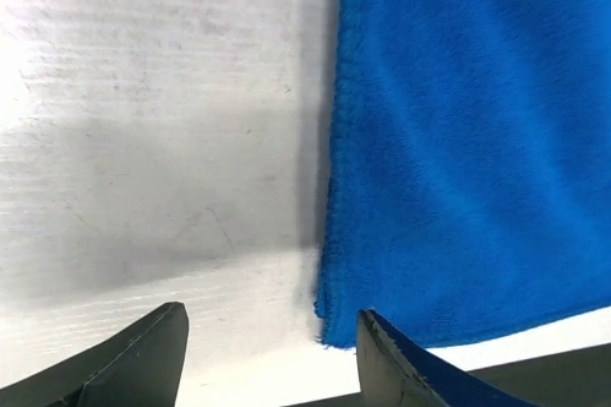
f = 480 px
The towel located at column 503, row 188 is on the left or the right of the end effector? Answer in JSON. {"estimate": "right"}
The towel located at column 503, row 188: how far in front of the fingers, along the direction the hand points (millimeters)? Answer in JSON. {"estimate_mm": 55}
